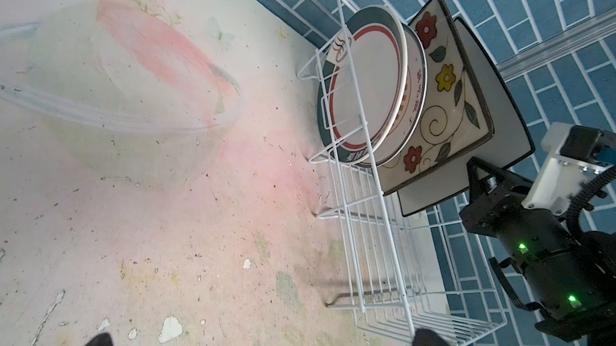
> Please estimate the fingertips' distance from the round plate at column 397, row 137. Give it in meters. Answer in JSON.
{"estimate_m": 0.346}
